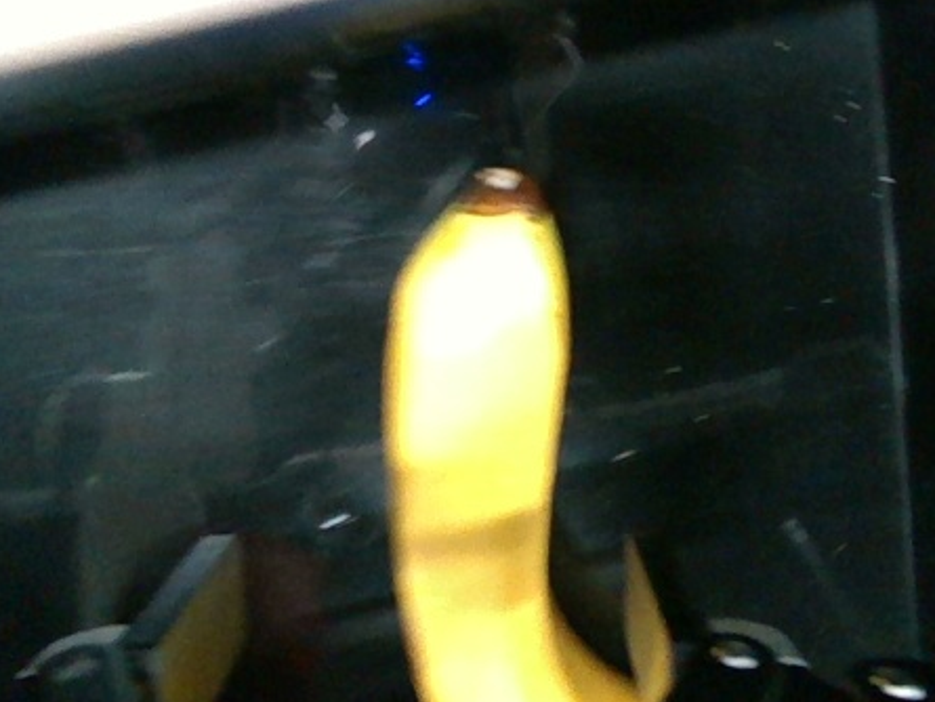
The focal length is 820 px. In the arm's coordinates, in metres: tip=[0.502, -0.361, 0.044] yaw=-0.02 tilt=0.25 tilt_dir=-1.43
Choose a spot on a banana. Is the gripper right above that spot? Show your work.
Banana: pixel (478, 438)
Spot straight below the gripper: (437, 536)
Offset right in the image ≈ 0.009 m
Offset up in the image ≈ 0.024 m
Image right, in the arm's axes = (cos(yaw), sin(yaw)) = (cos(-0.02), sin(-0.02)) = (1.000, -0.020)
Image up, in the arm's axes = (-sin(yaw), cos(yaw)) = (0.020, 1.000)
Move = offset right * image right + offset up * image up = 0.009 * (1.000, -0.020) + 0.024 * (0.020, 1.000) = (0.009, 0.024) m
Goal = tip + move = (0.502, -0.361) + (0.009, 0.024) = (0.511, -0.337) m
Length of the move = sqrt(0.009^2 + 0.024^2) = 0.026 m
Lined up (within 0.02 m)? 0.026 >= 0.02, so no
